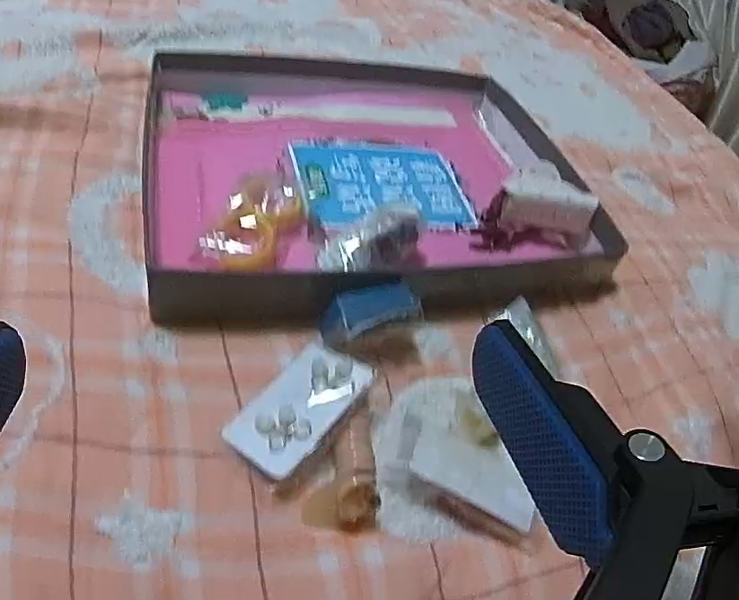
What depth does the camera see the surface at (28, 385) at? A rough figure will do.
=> around 0.22 m
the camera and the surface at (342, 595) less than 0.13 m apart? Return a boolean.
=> false
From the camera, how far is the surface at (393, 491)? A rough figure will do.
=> around 0.25 m
